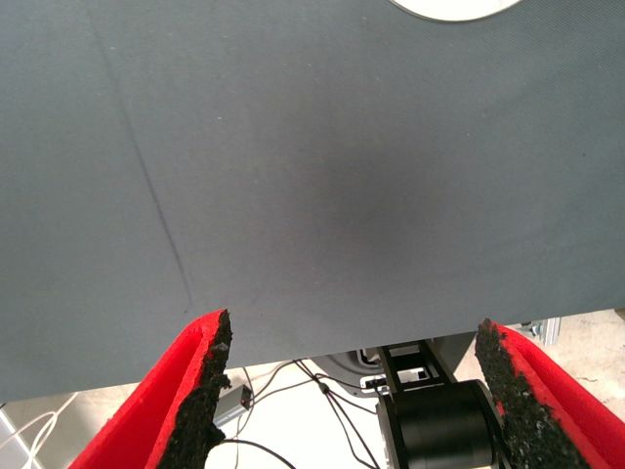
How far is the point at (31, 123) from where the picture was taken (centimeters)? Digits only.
24.7

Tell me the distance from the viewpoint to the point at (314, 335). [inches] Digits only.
13.0

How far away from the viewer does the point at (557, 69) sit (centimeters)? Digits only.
24.7

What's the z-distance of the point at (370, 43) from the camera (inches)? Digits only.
9.3

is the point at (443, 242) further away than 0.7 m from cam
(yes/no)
No.

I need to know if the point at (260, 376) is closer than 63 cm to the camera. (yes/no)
No.

